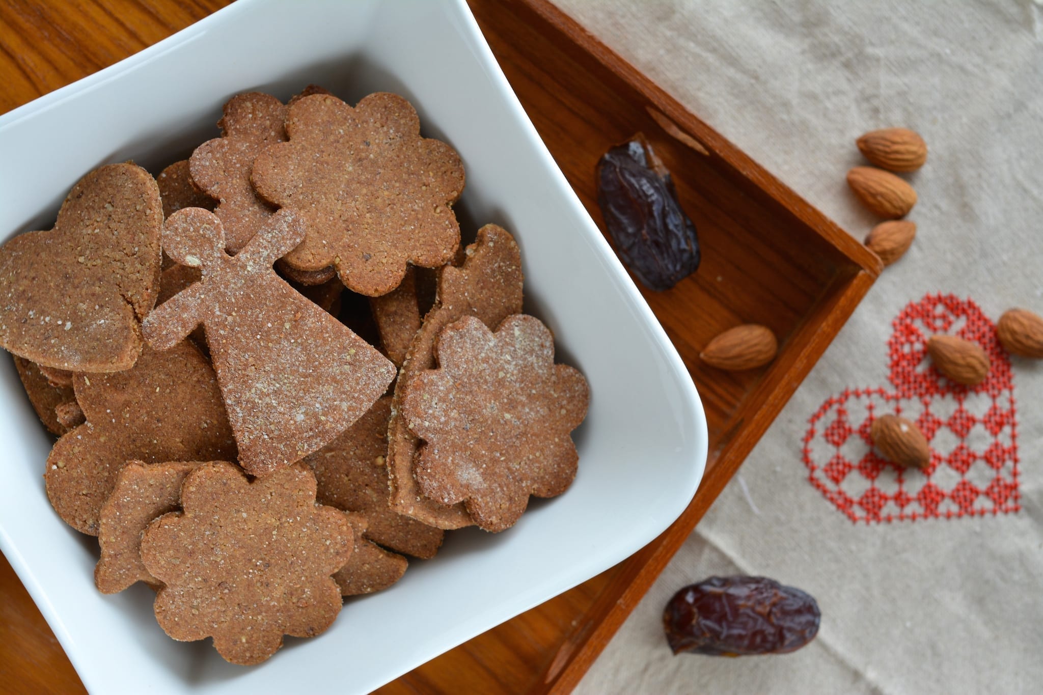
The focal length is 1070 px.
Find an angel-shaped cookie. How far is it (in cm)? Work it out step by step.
Position in the image: (267, 341)
Opposite edges: (180, 212), (332, 439)
Size in the image = √((332 − 180)² + (439 − 212)²) = 273 px
Physical size ≈ 6.6 cm
Depth = focal length × physical size / size in the image = 1070 × 6.6 / 273 = 25.9 cm
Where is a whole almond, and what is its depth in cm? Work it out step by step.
Position in the image: (881, 192)
Opposite edges: (848, 172), (911, 209)
Size in the image = √((911 − 848)² + (209 − 172)²) = 73 px
Physical size ≈ 2.4 cm
Depth = focal length × physical size / size in the image = 1070 × 2.4 / 73 = 35.2 cm
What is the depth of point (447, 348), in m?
0.26
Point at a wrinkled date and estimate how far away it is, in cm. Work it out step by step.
Position in the image: (647, 215)
Opposite edges: (618, 146), (674, 283)
Size in the image = √((674 − 618)² + (283 − 146)²) = 148 px
Physical size ≈ 4.5 cm
Depth = focal length × physical size / size in the image = 1070 × 4.5 / 148 = 32.5 cm
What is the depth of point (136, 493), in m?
0.26
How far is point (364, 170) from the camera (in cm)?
27.3
